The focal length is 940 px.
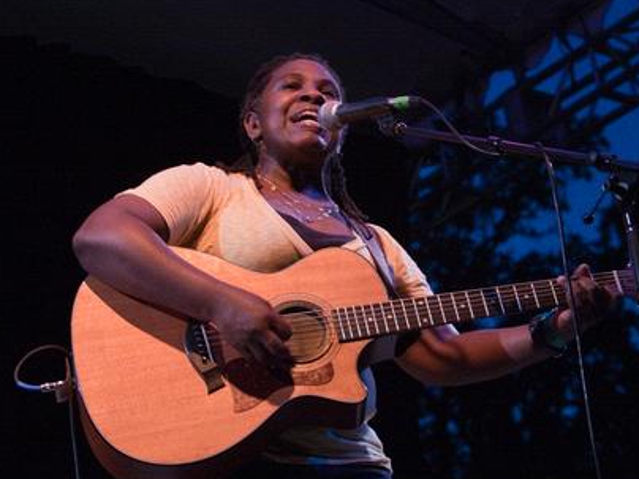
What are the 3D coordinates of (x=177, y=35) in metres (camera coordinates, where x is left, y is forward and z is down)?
(0.94, 6.37, -1.36)

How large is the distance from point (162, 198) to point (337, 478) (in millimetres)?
949

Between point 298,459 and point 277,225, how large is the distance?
751 mm

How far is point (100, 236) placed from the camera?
8.47ft

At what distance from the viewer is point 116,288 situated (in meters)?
2.62

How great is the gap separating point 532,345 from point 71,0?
4.17m

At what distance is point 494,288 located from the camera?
9.74 feet

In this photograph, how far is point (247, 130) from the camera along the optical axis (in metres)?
3.57

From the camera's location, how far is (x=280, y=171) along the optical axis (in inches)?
130

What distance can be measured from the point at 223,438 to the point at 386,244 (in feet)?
3.69

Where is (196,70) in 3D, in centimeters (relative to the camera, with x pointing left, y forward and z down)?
(87, 676, -120)

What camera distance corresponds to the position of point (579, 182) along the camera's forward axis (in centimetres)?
1171

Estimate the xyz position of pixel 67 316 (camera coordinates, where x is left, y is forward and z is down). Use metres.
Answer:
(1.45, 5.47, 0.45)

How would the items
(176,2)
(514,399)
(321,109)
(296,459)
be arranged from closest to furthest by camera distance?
(296,459)
(321,109)
(176,2)
(514,399)

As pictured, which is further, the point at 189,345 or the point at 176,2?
the point at 176,2

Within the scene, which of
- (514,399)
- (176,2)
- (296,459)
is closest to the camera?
(296,459)

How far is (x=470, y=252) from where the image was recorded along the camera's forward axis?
9983mm

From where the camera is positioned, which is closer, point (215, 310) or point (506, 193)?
point (215, 310)

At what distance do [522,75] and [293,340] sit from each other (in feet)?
15.0

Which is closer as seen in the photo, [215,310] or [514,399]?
[215,310]

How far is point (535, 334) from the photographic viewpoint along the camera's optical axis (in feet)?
9.62

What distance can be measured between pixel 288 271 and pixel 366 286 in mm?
235

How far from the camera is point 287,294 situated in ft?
8.91
